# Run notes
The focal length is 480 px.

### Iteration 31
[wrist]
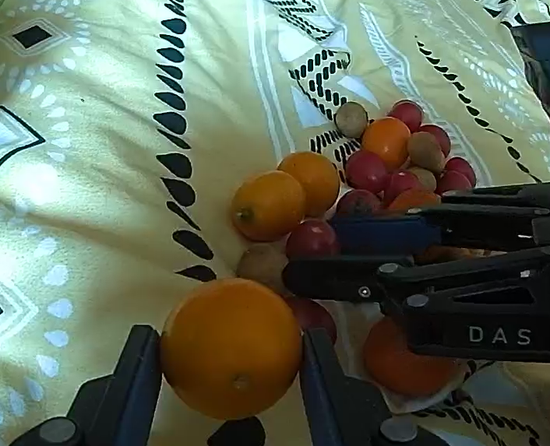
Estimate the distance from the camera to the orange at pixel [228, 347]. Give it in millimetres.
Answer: The z-distance from the camera to the orange at pixel [228, 347] is 104 mm.
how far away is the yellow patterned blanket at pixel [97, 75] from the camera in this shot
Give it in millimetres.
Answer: The yellow patterned blanket at pixel [97, 75] is at a depth of 242 mm.

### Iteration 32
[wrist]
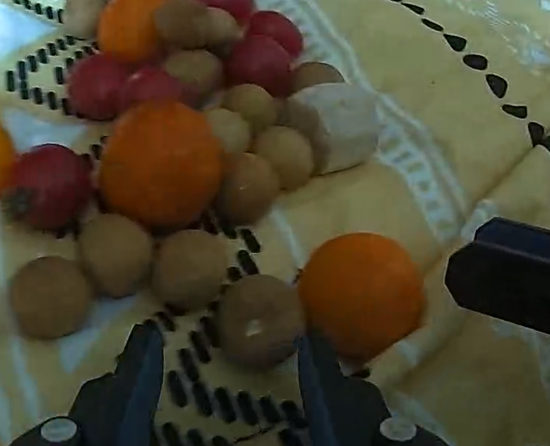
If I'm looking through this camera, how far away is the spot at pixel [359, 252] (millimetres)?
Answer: The distance from the camera to the spot at pixel [359, 252] comes out to 133 mm.
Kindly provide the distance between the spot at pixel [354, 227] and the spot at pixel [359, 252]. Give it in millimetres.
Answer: The actual distance between the spot at pixel [354, 227] and the spot at pixel [359, 252] is close to 35 mm.
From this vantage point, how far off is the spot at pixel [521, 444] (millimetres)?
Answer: The spot at pixel [521, 444] is at a depth of 130 mm.
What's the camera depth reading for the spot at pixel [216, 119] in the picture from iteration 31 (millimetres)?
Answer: The range from the camera to the spot at pixel [216, 119] in the picture from iteration 31 is 269 mm.
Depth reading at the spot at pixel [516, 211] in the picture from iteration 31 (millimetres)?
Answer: The spot at pixel [516, 211] in the picture from iteration 31 has a depth from the camera of 192 mm.
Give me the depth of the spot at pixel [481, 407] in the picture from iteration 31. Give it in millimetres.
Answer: The spot at pixel [481, 407] in the picture from iteration 31 appears at a camera distance of 203 mm.
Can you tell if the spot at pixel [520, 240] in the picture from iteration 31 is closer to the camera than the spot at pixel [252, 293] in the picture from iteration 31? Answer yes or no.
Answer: no
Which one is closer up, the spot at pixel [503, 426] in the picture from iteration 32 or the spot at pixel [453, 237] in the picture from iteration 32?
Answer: The nearer to the camera, of the spot at pixel [503, 426] in the picture from iteration 32 and the spot at pixel [453, 237] in the picture from iteration 32, is the spot at pixel [503, 426] in the picture from iteration 32.
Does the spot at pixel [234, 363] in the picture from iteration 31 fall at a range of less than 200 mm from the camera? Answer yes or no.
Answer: yes
